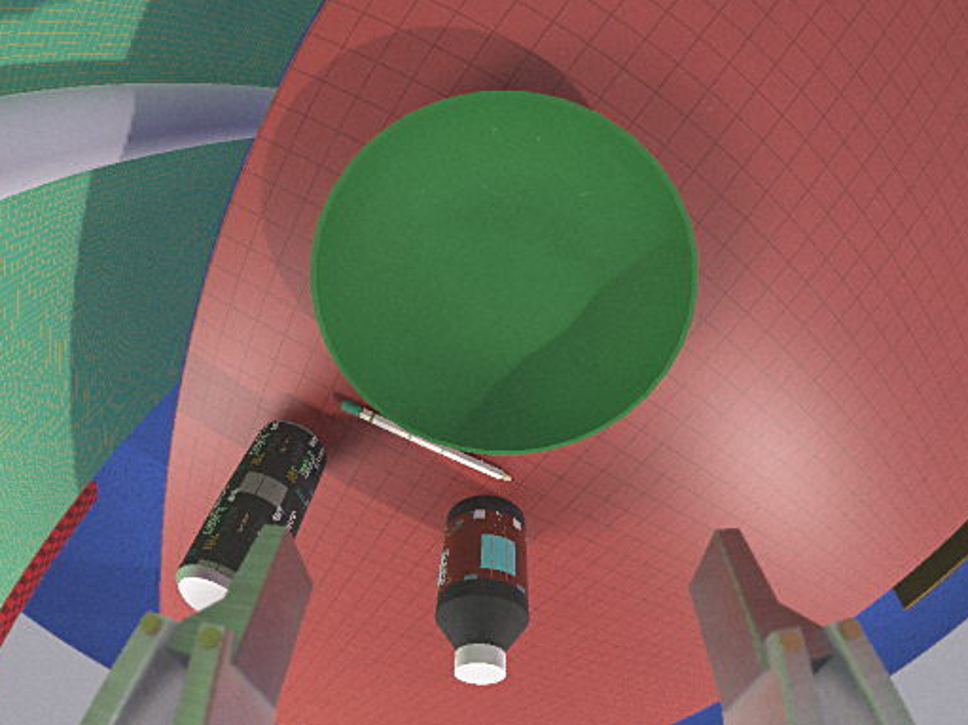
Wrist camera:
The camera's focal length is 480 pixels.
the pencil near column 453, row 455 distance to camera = 0.308 meters.
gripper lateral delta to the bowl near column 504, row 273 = 0.001 meters to the right.
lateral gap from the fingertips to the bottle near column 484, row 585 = 0.009 meters to the left.
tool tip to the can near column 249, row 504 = 0.190 meters.
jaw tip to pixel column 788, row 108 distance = 0.265 meters.
